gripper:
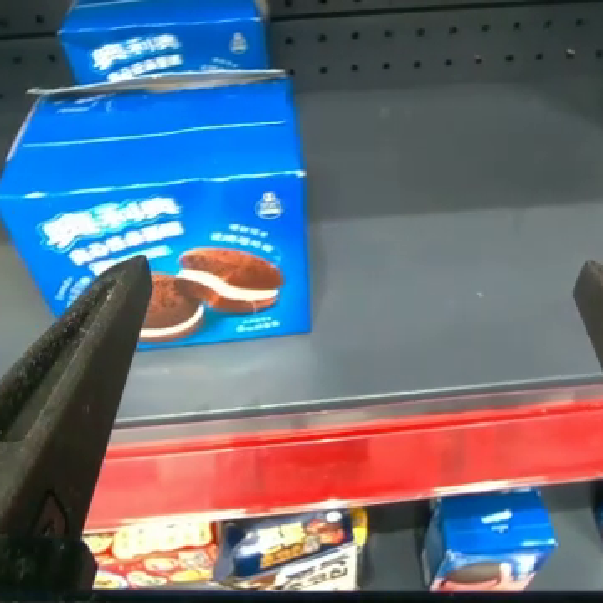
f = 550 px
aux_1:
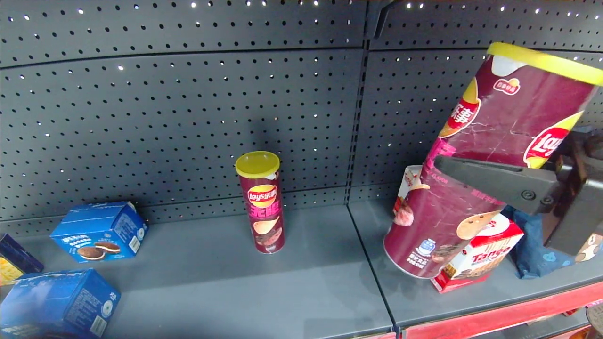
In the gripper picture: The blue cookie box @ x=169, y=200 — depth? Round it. Approx. 19 centimeters.
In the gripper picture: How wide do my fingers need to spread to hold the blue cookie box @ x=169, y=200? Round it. Approx. 10 centimeters.
